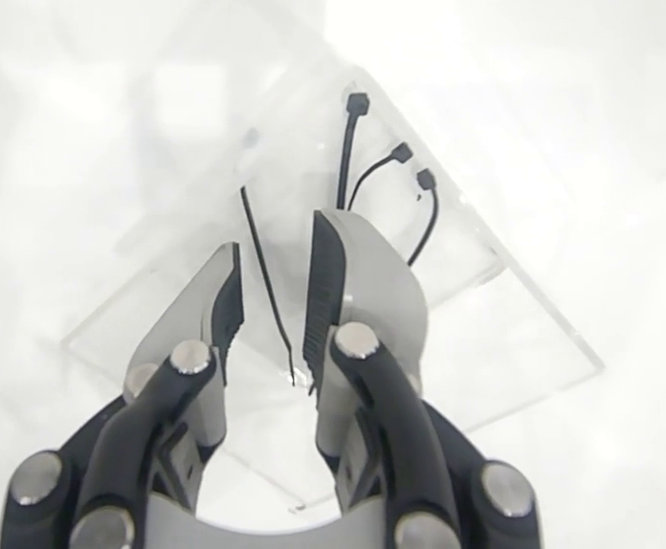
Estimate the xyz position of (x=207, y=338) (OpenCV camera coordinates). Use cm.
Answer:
(-2.8, 1.3, 9.0)

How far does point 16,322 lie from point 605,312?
20.7 centimetres

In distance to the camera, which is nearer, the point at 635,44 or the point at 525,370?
the point at 635,44

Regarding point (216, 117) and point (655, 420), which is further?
point (655, 420)

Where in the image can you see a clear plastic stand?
[509,336]

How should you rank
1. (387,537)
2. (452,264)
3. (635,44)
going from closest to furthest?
(387,537) → (635,44) → (452,264)

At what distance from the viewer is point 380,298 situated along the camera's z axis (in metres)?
0.10

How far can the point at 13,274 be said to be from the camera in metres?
0.13

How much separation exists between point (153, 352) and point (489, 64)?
107mm

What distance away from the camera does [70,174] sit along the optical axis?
0.11m

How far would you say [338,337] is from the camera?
0.09 m

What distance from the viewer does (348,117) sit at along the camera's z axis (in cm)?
11.4

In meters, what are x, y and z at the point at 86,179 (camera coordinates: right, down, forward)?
(-0.074, -0.029, 0.115)

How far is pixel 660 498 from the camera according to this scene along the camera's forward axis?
228 mm

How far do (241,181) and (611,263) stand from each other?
0.12m

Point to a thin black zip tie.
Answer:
(261, 258)

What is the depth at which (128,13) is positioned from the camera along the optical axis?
9.3 centimetres

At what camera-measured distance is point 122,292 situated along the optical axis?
0.14m
